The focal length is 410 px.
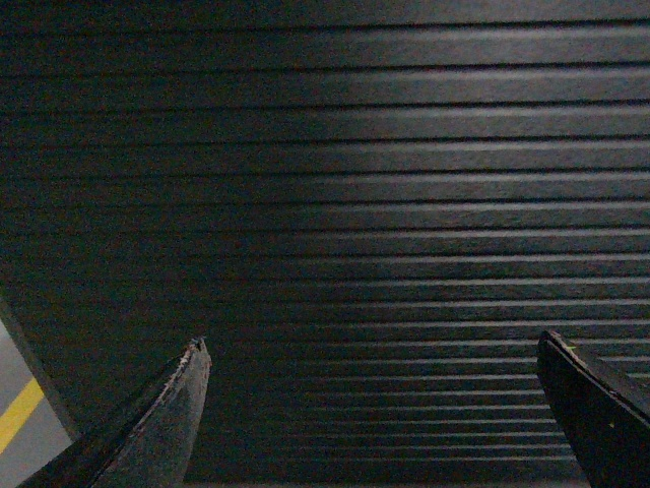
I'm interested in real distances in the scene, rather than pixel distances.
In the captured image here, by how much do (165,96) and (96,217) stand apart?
0.11m

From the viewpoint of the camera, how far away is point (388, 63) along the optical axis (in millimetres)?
250

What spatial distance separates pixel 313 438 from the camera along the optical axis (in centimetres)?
43.8

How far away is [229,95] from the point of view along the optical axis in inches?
10.23

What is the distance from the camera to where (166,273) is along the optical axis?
0.33 meters

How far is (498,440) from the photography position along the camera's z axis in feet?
1.42

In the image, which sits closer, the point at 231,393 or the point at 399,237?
the point at 399,237

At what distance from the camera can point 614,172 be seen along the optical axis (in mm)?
288

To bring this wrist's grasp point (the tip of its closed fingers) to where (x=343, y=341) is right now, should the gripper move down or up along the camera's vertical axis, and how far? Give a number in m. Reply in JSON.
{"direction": "down", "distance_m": 0.056}

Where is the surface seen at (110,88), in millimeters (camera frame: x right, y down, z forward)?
(-143, -105, 259)

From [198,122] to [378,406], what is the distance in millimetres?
309

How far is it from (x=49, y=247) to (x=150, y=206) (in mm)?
95

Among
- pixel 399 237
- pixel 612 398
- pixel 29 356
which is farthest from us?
pixel 29 356

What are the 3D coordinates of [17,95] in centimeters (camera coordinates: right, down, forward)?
(-20.4, -10.1, 26.2)

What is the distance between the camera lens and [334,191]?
0.29 metres

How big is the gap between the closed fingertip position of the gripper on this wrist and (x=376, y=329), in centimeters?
26.2

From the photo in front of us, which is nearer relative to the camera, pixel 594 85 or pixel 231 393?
pixel 594 85

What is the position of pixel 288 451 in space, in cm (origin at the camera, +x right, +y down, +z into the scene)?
(-5.0, 22.1, 44.8)

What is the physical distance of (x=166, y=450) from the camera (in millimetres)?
78

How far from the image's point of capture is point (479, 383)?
1.275 feet

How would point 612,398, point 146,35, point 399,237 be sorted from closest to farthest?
point 612,398 → point 146,35 → point 399,237

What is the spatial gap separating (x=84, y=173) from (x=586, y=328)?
406 millimetres

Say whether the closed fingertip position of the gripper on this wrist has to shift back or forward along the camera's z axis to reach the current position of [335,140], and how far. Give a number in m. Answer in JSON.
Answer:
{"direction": "forward", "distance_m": 0.175}

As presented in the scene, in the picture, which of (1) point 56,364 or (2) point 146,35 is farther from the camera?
(1) point 56,364

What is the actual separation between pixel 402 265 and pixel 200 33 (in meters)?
0.21

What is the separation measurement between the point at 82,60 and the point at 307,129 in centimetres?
14.3

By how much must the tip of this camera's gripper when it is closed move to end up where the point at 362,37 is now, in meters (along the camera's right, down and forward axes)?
(0.008, -0.151, 0.142)
